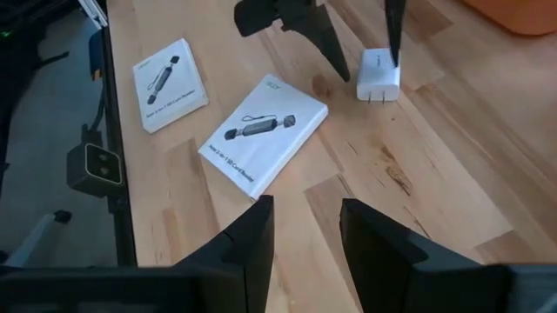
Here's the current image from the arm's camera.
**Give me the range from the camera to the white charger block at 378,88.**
about 10 inches

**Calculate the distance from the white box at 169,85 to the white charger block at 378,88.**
about 10 inches

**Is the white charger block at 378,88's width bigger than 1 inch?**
yes

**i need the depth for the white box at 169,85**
about 14 inches

